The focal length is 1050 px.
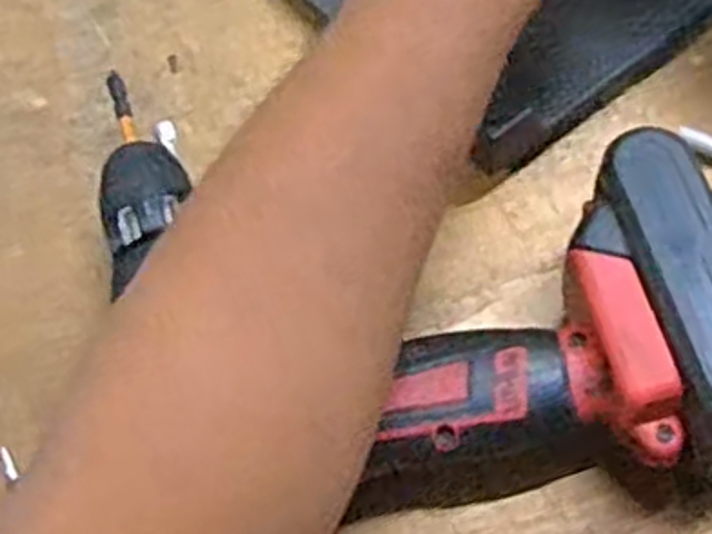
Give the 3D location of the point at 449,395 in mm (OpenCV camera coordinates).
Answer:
(31, 42, 336)

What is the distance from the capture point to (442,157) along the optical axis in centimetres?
30.9

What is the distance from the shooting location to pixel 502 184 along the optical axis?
0.43 m

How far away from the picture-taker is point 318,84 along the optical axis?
1.004 feet

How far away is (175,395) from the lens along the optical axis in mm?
259

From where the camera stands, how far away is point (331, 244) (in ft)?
0.91

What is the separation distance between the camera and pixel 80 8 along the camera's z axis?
0.49m

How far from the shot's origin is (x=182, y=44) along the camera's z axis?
47.9cm

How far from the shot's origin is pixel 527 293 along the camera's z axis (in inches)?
15.86

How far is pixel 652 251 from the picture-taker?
1.061 feet
